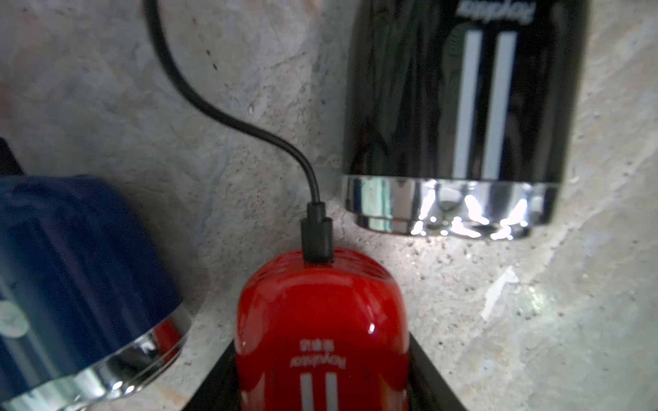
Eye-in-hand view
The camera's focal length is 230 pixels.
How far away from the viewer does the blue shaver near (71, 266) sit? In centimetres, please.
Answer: 6.3 cm.
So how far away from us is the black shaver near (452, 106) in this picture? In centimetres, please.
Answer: About 5.0 cm from the camera.
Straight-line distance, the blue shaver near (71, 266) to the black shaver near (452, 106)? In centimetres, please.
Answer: approx 10.5 cm
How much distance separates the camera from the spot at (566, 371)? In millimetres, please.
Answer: 97 mm, roughly.
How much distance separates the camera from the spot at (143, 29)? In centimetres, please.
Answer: 7.6 cm or so.
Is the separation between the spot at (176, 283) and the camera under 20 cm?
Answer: yes
